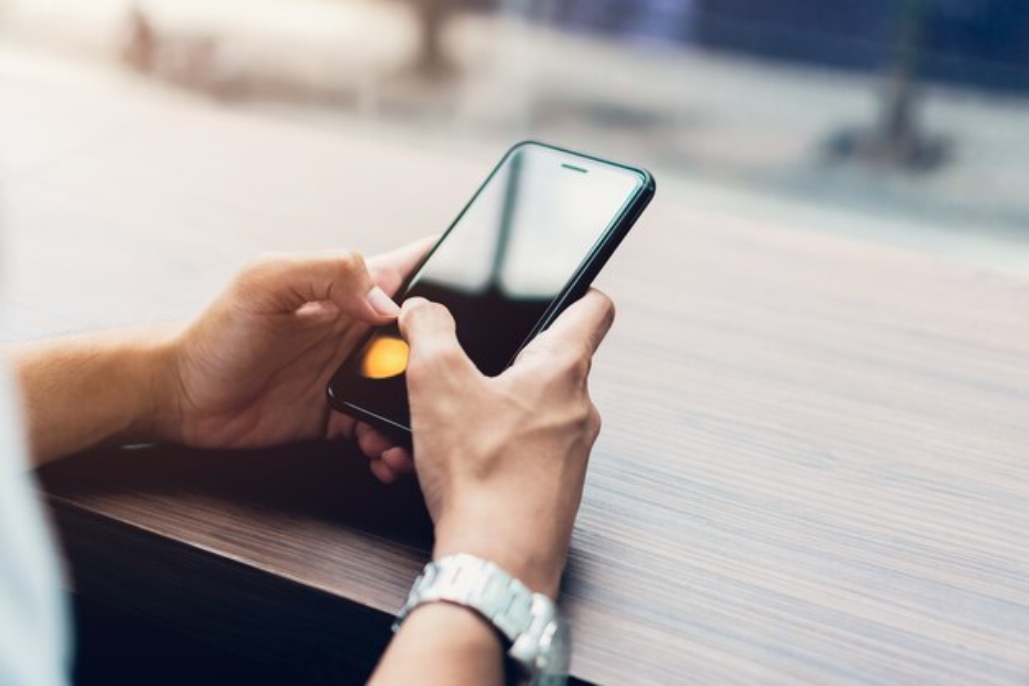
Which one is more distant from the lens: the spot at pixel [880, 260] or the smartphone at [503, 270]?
the spot at pixel [880, 260]

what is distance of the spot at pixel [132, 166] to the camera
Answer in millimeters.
Depth: 825 mm.

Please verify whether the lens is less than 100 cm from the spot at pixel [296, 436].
Yes.

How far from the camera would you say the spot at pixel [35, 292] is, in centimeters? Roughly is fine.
Looks like 69 cm.

